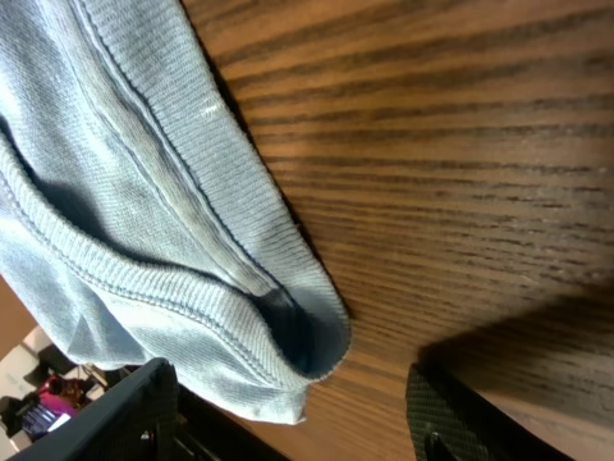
What's the depth of the spot at 346,400 in this frame in centimetres? Answer: 14.6 cm.
What's the camera's distance to the spot at 198,432 in centimetres? Answer: 35.1 cm.
Please report the distance between the lens and the spot at 211,343. [centimetres] Answer: 10.9 cm.
Distance of the spot at 22,133 from the lens in centimetres? Answer: 8.4 cm.
How far does the spot at 519,338 lie from the point of view of this shot in centimetres? Answer: 7.3 cm.
how far away is the spot at 33,191 from the camera in this shot
[centimetres] Answer: 9.0 cm.
Estimate depth: the spot at 291,243. [centimetres] Answer: 8.9 cm.
